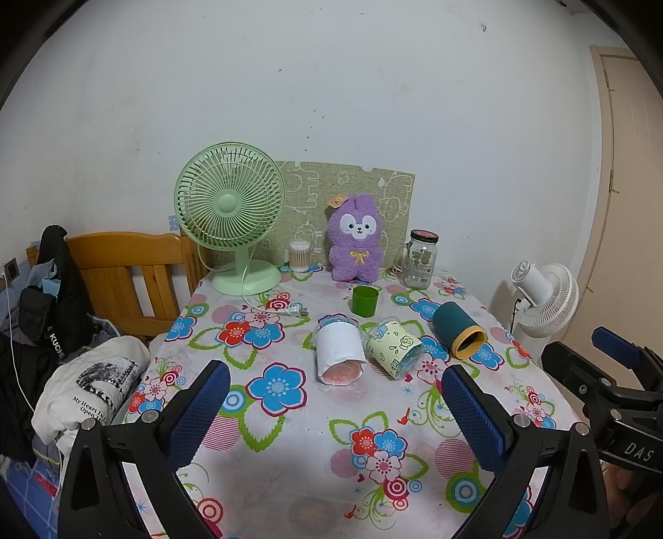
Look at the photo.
1. closest to cam between the cotton swab jar and the small green cup?
The small green cup.
2. closest to cam between the white floor fan @ 543,294 and the green desk fan @ 232,215?
The green desk fan.
3. how far away is the lid from the camera in this shot
(Unit: inches)
22.8 inches.
4. Need depth of the purple plush rabbit from the camera. (Unit: inches)
24.0 inches.
5. I'd like to know the width of the small green cup. (Unit: inches)
2.1 inches.
6. how far apart the lid @ 424,236 and the cotton swab jar @ 300,255
(Unit: inches)
12.6 inches.
